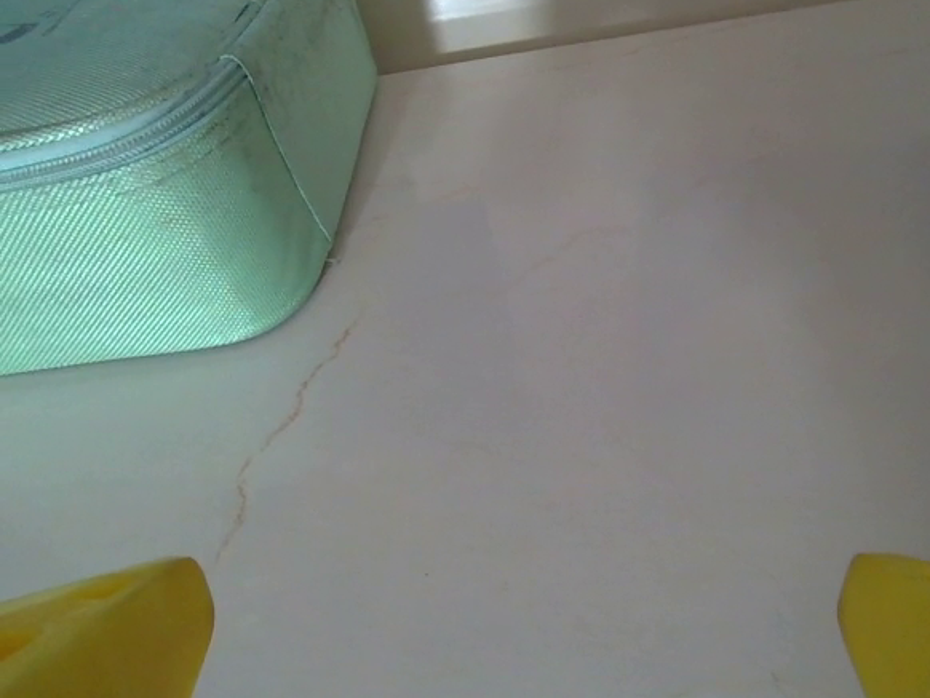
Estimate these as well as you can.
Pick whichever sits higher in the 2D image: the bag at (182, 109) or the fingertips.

the bag at (182, 109)

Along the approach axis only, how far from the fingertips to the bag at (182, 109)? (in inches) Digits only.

5.4

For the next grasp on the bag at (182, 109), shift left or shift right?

left

